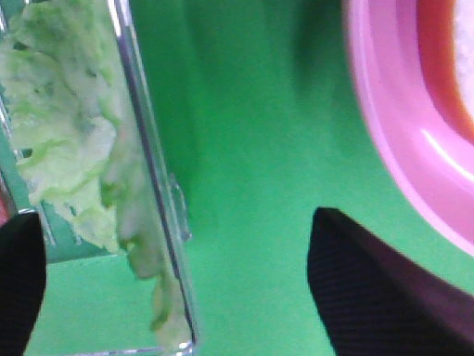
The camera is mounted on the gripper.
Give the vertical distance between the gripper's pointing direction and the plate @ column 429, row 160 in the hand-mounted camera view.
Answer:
up 8 millimeters
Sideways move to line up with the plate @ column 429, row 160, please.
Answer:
right 82 millimeters
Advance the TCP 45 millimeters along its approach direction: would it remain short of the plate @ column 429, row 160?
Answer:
no
